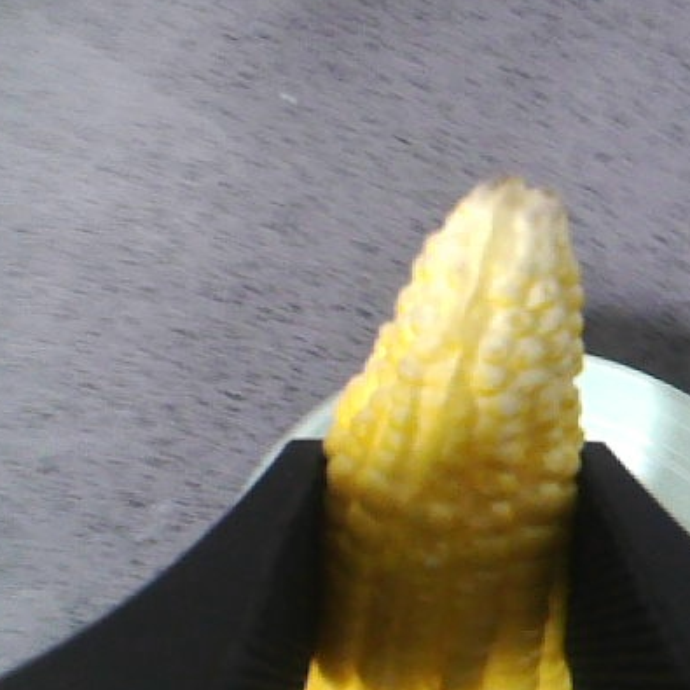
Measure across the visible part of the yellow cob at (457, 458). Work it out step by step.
Physical size: about 3.2 cm
Opposite edges: (327, 453), (577, 463)
Apparent size = sqrt((577 - 327)^2 + (463 - 453)^2) = 250 px
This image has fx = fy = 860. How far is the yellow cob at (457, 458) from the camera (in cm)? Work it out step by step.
Depth = focal length * physical size / apparent size = 860 * 3.2 / 250 = 11.0 cm
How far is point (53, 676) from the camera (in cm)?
6.7
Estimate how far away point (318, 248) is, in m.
0.296
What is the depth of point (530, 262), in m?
0.107
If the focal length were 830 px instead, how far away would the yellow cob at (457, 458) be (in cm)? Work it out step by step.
Depth = focal length * physical size / apparent size = 830 * 3.2 / 250 = 10.6 cm
